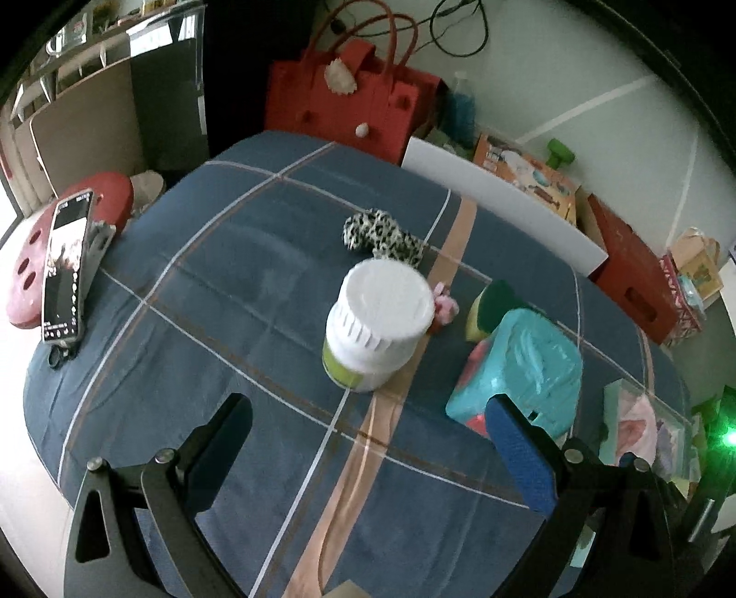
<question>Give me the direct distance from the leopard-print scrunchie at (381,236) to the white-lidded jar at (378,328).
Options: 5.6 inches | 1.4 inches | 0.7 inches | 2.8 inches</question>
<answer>5.6 inches</answer>
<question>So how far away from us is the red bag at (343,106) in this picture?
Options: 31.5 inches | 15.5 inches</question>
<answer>15.5 inches</answer>
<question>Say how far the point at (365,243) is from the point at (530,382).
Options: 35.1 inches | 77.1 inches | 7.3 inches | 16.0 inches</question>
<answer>7.3 inches</answer>
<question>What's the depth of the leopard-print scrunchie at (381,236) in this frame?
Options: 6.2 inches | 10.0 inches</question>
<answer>10.0 inches</answer>
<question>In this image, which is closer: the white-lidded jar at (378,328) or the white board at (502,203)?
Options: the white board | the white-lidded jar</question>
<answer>the white-lidded jar</answer>
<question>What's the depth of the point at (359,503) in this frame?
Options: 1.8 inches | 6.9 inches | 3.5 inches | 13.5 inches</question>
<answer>6.9 inches</answer>
